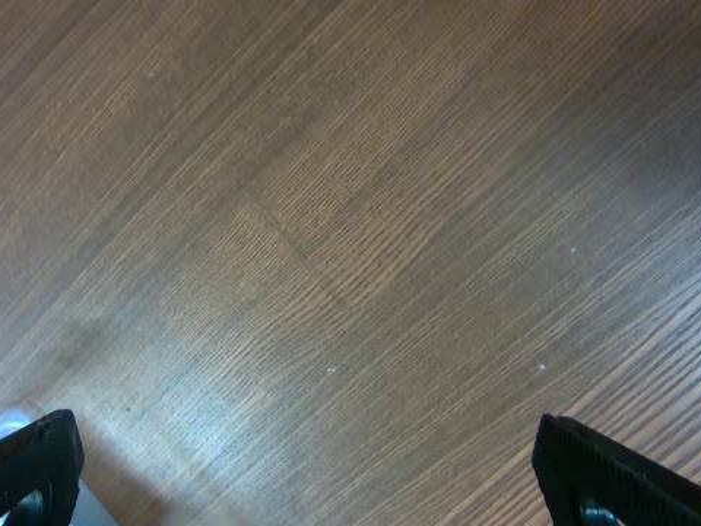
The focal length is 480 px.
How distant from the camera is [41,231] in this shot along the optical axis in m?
0.312

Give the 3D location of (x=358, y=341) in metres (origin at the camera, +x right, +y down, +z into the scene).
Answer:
(0.004, 0.047, 0.286)

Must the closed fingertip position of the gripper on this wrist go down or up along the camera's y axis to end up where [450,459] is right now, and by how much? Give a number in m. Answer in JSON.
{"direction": "down", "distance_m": 0.080}

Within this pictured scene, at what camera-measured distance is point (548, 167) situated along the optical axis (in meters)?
0.274

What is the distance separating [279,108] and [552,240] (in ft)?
0.589

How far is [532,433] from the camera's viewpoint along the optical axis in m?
0.275

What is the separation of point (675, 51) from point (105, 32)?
34.6 centimetres

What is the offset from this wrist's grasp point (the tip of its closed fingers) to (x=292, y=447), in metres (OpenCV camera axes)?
(-0.030, 0.080, 0.196)

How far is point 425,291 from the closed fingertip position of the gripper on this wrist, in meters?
0.195

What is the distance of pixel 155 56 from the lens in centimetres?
30.3

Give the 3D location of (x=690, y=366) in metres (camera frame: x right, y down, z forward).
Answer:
(0.183, 0.056, 0.266)

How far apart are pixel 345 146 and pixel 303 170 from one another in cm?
2.9

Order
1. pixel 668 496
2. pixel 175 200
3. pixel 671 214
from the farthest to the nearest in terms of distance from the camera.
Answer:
pixel 175 200 → pixel 671 214 → pixel 668 496

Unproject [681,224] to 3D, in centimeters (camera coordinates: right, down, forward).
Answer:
(17.9, -2.1, 26.6)

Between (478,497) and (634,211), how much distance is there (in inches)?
7.23

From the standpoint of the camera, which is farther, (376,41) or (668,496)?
(376,41)

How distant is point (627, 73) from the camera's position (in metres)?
0.270

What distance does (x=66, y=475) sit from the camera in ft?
0.281

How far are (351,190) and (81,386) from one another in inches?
8.79

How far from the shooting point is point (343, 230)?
0.944 ft

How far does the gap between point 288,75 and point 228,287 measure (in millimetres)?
138

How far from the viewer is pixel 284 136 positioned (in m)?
0.292

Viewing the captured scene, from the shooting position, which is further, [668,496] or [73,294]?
[73,294]

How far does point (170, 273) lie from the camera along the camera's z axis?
0.301 metres

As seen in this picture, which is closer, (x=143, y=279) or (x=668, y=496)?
(x=668, y=496)

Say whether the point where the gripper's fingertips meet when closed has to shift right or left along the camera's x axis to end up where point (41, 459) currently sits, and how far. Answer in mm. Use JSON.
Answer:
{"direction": "left", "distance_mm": 46}

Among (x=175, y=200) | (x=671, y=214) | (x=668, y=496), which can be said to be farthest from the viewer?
(x=175, y=200)
